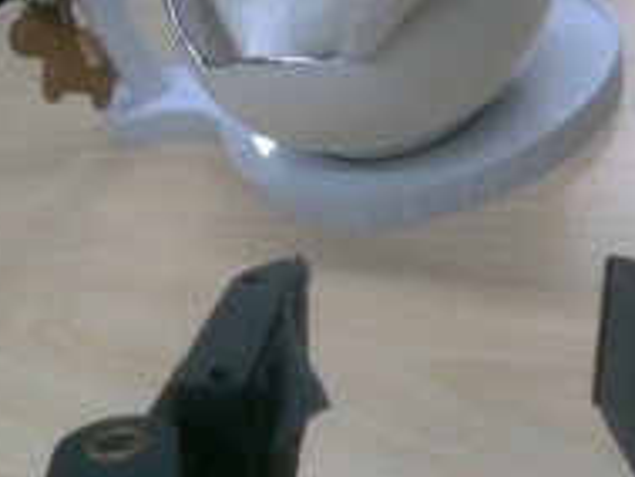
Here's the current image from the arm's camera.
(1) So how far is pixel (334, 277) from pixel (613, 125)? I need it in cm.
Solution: 11.6cm
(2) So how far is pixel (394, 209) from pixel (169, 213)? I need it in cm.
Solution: 10.9cm
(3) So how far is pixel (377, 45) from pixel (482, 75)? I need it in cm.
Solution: 3.9cm
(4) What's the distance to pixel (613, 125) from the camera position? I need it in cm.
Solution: 25.9cm
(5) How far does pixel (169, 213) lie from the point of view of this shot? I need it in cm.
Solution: 31.6cm
